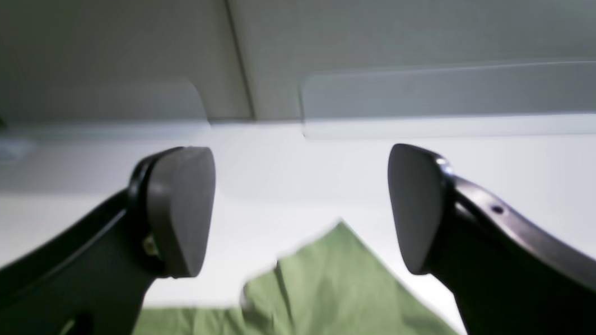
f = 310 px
distance from the spot at <381, 5> to the spot at <73, 278>?
Options: 589 mm | 898 mm
Answer: 589 mm
Of the spot at <381, 5> and the spot at <73, 278>, which is a longer way from the camera?
Options: the spot at <73, 278> | the spot at <381, 5>
Answer: the spot at <381, 5>
Depth reading at the spot at <179, 1>?
Options: 560 mm | 997 mm | 315 mm
Answer: 560 mm
With the spot at <304, 286> as zero, what's the depth of the spot at <131, 27>?
Options: 2120 mm | 1007 mm | 479 mm | 227 mm
Answer: 227 mm
What is the distance between the camera and the spot at <213, 40>?
Options: 595 mm | 288 mm | 1229 mm | 140 mm
Answer: 595 mm
Depth reading at the spot at <197, 289>?
Options: 612 mm | 381 mm
Answer: 381 mm
If you stretched a string from the spot at <304, 286> straight to the spot at <131, 27>, how long would it be?
Options: 889 mm | 576 mm | 373 mm | 242 mm
Answer: 576 mm
What distance is there between the spot at <197, 289> and the spot at <213, 40>?
Options: 60 mm | 118 mm | 231 mm | 453 mm
Answer: 453 mm
